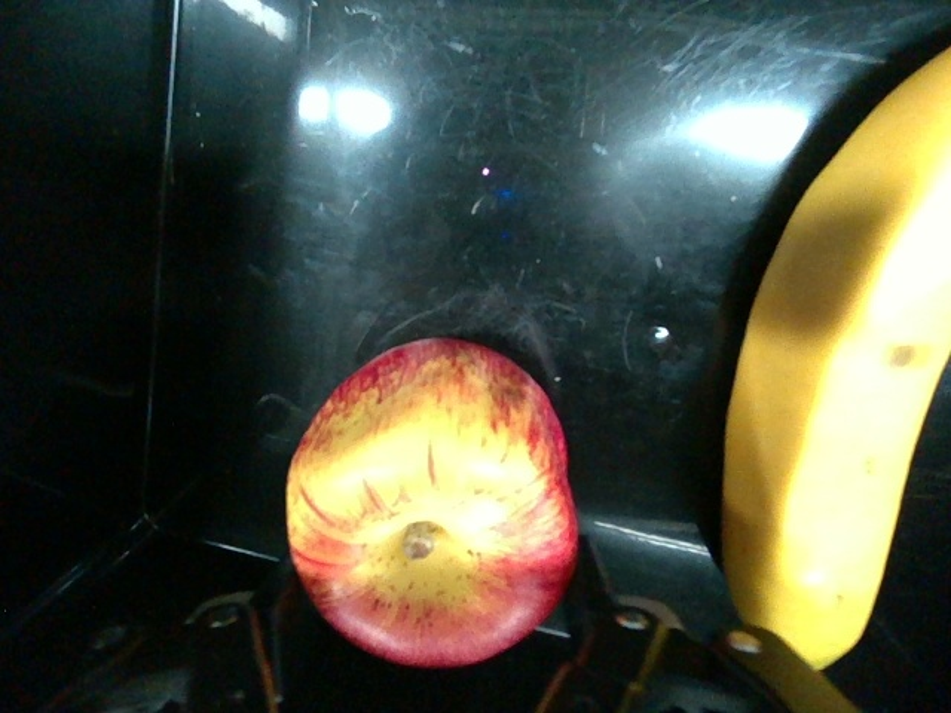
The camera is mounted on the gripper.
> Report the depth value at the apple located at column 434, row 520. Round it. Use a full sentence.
The z-distance from the camera to the apple located at column 434, row 520 is 12 cm.
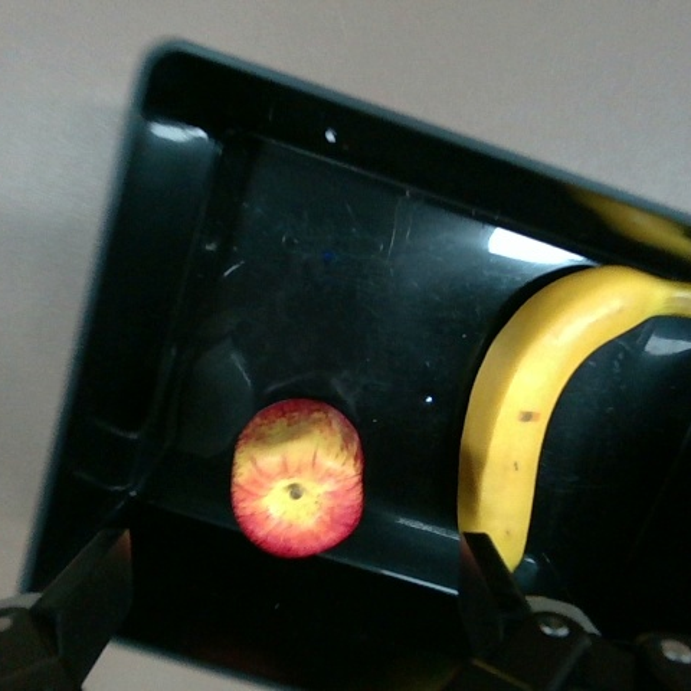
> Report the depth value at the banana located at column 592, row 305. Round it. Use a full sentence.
The z-distance from the camera to the banana located at column 592, row 305 is 27 cm.
